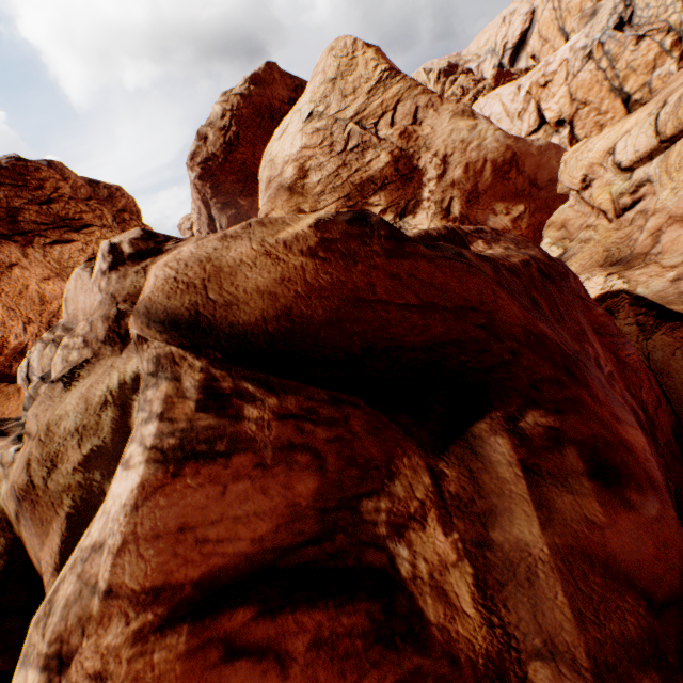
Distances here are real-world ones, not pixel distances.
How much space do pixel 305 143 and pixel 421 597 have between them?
110ft

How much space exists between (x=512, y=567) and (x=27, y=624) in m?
7.84

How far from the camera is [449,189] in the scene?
91.3 ft

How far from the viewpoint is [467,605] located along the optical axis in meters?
3.80

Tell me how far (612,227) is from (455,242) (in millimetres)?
13980

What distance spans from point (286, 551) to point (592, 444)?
14.2 feet

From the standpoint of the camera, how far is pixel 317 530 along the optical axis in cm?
404

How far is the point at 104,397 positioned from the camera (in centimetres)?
579

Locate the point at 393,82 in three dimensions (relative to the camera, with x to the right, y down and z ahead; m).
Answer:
(4.76, -23.79, 31.39)

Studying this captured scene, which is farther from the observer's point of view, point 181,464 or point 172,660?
point 181,464

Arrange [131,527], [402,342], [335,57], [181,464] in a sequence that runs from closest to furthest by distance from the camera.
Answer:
[131,527] < [181,464] < [402,342] < [335,57]

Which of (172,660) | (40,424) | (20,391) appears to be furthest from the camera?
(20,391)

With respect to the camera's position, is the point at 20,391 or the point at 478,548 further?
the point at 20,391

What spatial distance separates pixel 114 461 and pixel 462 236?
10071 millimetres

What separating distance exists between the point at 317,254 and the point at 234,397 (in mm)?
2351

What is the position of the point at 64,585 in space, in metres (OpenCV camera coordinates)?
(-2.63, 2.31, 3.24)

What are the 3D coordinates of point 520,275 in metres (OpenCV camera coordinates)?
(4.39, -1.61, 8.39)

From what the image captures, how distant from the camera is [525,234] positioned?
27.7m

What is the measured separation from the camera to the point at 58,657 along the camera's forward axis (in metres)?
2.88

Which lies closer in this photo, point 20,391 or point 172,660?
point 172,660

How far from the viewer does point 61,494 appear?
5199 millimetres

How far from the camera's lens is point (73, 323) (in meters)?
9.42

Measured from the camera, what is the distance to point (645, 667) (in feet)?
10.9
